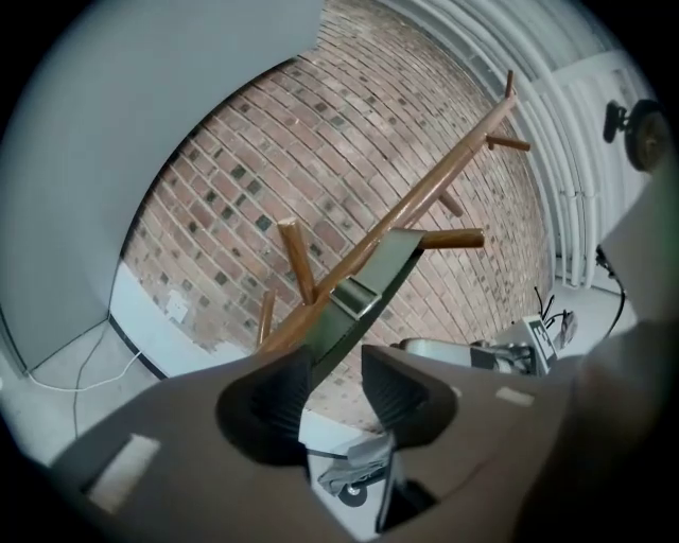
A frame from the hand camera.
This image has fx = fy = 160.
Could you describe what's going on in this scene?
A two-fingered gripper is near a wooden coat stand with several pegs, and a green strap or belt with a metal buckle hangs on it. Behind it is a brick wall, with a large grey panel to the left and white pipes to the right. A cable lies on the floor at the left.
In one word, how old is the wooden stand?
Unknown; I can't tell from the photo.
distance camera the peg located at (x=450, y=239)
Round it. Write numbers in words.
twelve centimetres
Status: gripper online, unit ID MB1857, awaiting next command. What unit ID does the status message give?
The unit ID given is MB1857.
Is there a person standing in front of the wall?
No, nobody is there.
